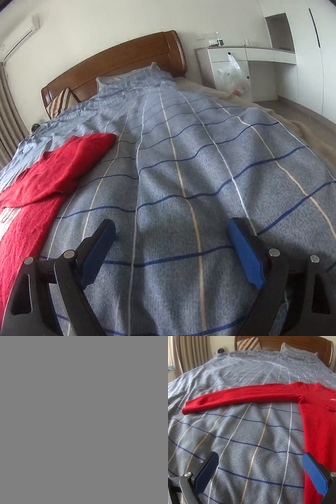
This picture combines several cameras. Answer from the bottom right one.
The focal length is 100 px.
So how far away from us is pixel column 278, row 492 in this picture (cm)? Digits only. 10.2
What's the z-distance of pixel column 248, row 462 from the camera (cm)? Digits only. 13.3
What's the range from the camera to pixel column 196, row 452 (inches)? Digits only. 5.5
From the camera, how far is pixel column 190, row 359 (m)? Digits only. 1.401
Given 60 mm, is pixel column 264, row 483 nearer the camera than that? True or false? false
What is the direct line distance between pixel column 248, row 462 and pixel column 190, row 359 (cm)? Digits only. 212.2
